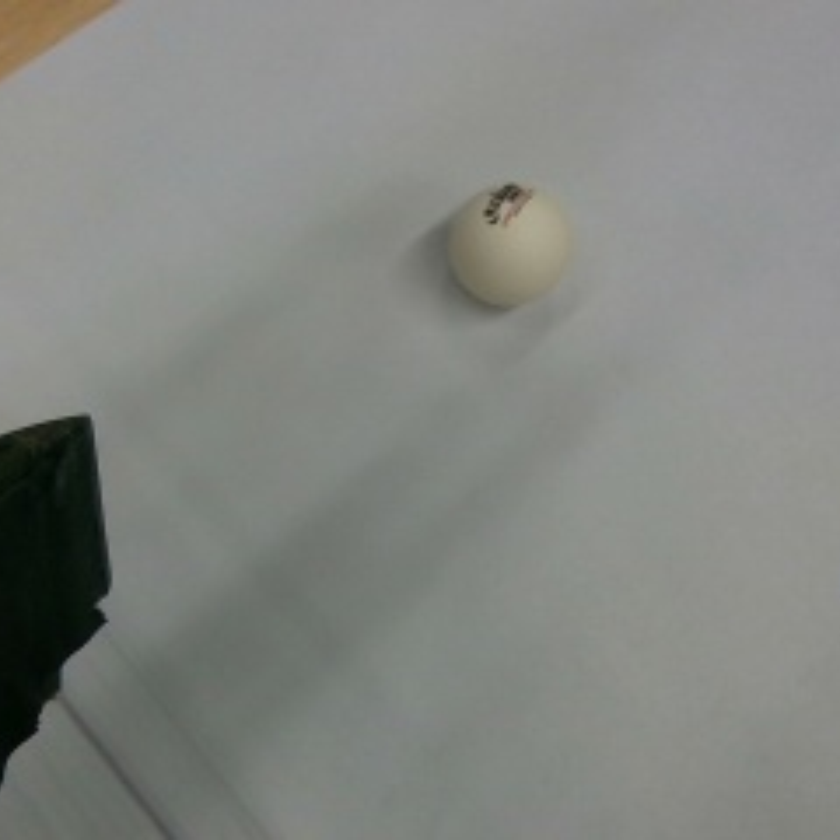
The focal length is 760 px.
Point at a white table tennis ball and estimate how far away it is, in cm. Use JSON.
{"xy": [512, 232], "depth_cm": 23.5}
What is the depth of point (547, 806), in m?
0.226
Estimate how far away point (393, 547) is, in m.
0.245
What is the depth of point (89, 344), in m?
0.260
